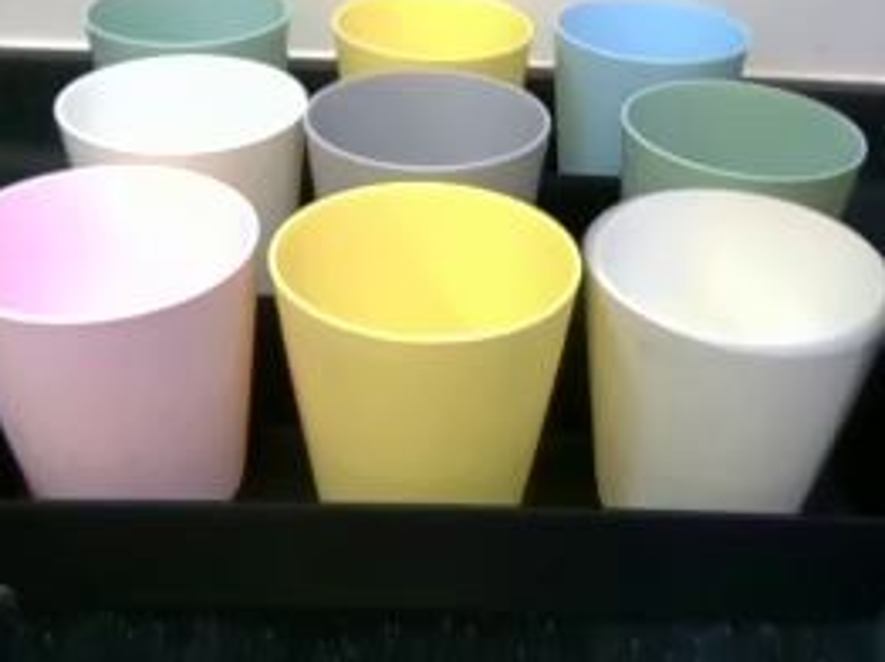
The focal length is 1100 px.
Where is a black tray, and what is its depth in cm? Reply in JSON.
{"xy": [265, 548], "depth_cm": 26.2}
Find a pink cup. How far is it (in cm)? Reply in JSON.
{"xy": [92, 265], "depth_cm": 28.5}
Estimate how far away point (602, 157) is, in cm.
40.5
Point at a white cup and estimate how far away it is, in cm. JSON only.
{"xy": [738, 288], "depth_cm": 29.4}
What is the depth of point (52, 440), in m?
0.26
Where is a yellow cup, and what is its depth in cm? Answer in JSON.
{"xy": [423, 271], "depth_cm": 29.3}
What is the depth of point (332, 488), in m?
0.28
